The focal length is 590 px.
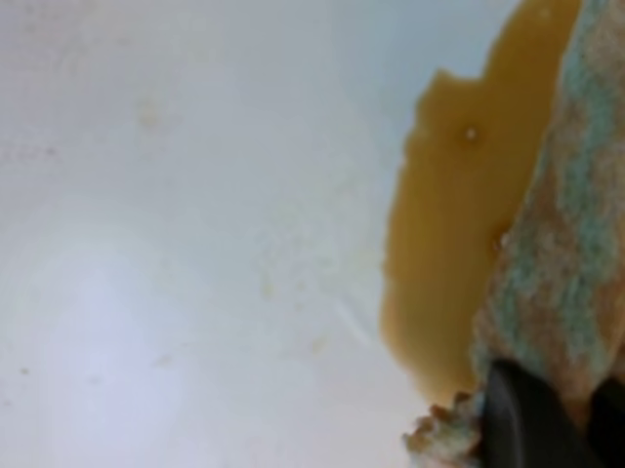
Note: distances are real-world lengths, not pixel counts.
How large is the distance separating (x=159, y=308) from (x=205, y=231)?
0.028 m

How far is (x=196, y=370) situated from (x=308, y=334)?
0.121 ft

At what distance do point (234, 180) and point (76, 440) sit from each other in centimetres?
9.7

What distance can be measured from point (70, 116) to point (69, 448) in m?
0.106

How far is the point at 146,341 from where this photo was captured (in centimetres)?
18.1

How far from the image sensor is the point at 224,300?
0.172m

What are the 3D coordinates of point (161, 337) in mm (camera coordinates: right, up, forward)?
(-42, -26, 179)

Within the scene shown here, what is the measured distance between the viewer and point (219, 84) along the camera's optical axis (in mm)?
174

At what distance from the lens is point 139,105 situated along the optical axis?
7.24 inches

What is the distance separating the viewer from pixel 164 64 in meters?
0.181

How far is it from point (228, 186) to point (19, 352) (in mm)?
93

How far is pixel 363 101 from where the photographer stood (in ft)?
0.521

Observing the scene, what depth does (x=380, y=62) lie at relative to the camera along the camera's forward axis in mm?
158

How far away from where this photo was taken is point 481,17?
0.149 metres

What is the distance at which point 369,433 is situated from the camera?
15.6cm

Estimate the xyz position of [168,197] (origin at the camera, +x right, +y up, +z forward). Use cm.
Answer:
(-4.0, 1.6, 17.9)

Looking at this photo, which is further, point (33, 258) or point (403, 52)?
point (33, 258)

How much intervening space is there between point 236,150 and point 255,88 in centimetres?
1.9

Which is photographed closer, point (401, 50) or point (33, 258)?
point (401, 50)

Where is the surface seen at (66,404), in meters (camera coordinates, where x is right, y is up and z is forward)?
(-0.075, -0.049, 0.192)
